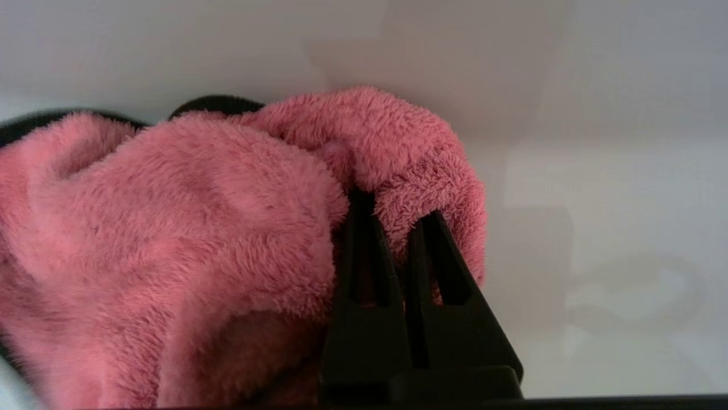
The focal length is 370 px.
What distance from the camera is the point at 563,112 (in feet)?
0.402

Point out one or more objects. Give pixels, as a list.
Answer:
- towel (170, 228)
